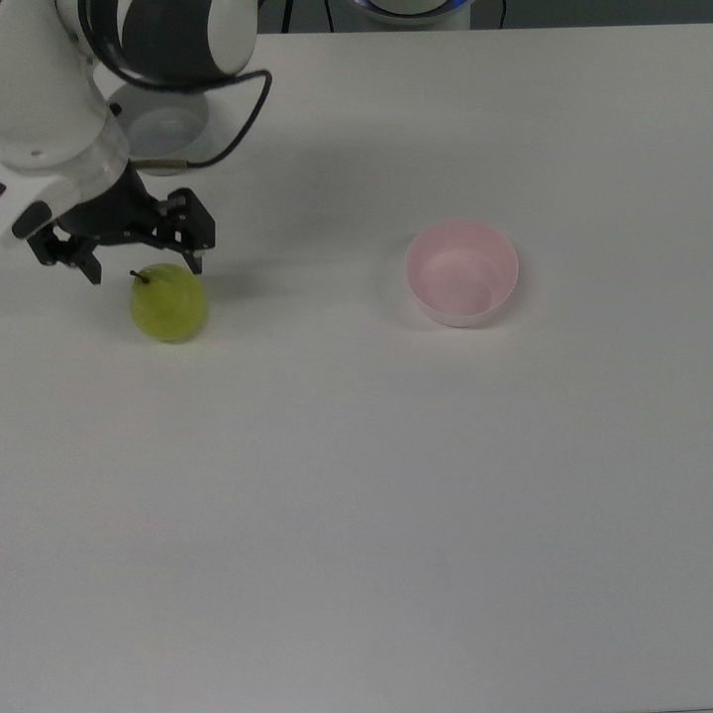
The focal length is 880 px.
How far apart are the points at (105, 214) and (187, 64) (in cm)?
16.9
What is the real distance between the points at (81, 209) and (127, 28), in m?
0.16
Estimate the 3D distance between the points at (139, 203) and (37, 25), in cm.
19.3
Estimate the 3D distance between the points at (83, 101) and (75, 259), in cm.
21.7
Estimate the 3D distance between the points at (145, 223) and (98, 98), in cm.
13.9
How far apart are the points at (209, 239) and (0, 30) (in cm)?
28.2
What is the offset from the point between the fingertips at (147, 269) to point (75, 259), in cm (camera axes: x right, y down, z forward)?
-4.5, -0.4, -5.0
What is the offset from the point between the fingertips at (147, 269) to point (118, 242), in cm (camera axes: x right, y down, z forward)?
0.0, -1.8, -6.5
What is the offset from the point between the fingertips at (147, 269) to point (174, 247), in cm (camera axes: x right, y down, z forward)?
4.4, -1.5, -5.0
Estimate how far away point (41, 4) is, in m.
0.55
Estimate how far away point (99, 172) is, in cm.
65.2
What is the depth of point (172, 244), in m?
0.78
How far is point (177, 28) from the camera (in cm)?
57.0
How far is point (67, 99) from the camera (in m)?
0.59
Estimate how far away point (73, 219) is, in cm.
69.2
